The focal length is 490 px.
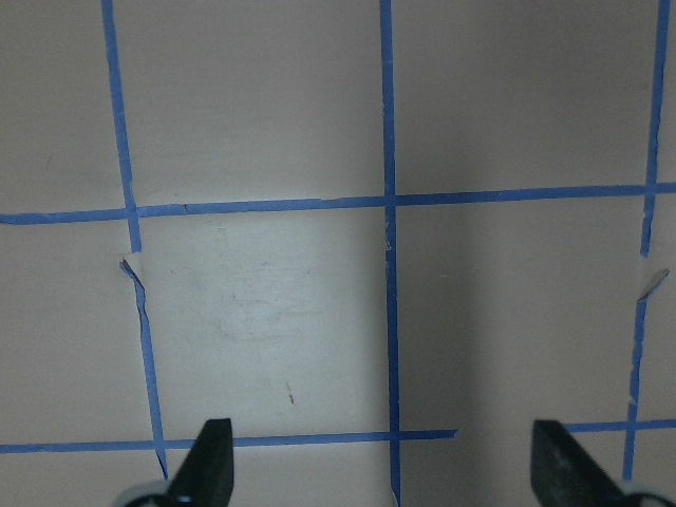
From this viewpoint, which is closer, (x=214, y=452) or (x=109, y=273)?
(x=214, y=452)

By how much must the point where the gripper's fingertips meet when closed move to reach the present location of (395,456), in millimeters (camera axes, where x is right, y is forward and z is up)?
(44, 346, -151)

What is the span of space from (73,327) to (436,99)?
16.06 inches

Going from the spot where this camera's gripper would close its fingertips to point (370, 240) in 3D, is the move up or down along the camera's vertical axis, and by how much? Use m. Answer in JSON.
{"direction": "up", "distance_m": 0.072}

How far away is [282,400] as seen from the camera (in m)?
0.494

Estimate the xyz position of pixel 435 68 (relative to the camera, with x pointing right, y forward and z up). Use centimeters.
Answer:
(8.4, 43.3, 16.6)

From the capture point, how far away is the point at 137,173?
45.0 cm

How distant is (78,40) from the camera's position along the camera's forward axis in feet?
1.404

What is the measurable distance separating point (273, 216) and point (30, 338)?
271 millimetres

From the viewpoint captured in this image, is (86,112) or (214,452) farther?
(86,112)

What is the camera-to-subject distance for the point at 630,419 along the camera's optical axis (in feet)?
1.633

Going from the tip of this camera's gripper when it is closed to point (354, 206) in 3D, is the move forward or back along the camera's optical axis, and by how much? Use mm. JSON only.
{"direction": "forward", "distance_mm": 296}

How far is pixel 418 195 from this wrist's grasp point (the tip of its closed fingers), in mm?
321

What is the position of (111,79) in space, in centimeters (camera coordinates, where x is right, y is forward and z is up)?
(-20.4, 43.4, 15.6)

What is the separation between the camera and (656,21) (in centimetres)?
42.5

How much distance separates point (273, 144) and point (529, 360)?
0.325 m

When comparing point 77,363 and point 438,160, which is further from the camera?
point 77,363

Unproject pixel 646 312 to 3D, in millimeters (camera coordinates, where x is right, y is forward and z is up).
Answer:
(298, 476, -55)

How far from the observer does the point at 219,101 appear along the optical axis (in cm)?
43.8

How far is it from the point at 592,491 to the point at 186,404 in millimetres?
450

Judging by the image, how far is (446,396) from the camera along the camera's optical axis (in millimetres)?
493

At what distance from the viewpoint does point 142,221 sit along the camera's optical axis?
459 mm

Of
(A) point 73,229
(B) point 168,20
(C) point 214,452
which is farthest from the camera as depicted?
(A) point 73,229

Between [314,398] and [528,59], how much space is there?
376 mm

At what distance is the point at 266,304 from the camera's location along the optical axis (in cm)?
47.5

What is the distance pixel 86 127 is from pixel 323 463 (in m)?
0.399

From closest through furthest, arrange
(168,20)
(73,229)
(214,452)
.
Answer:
(214,452) → (168,20) → (73,229)
